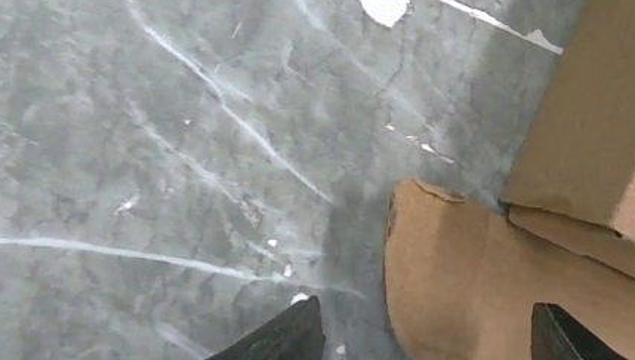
Prompt: Is pixel 465,310 further away from the camera than pixel 310,323? Answer in JSON.
Response: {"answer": true}

Prompt: Which of the two, pixel 634,14 or pixel 580,286, is further from the camera? Answer in JSON.
Response: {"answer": "pixel 580,286"}

Prompt: What distance is pixel 415,311 from the camera at, in cm? Answer in JSON.
Response: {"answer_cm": 16.7}

Prompt: What is the depth value of pixel 258,289, in cm? Answer in JSON.
Response: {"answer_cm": 16.2}

Prompt: Please report the distance between the lens and pixel 151,36. [cm] Answer in JSON.
Response: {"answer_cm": 15.3}

Prompt: Any idea how far pixel 415,311 is from pixel 310,323, in cm? Answer in JSON.
Response: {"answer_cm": 3.9}

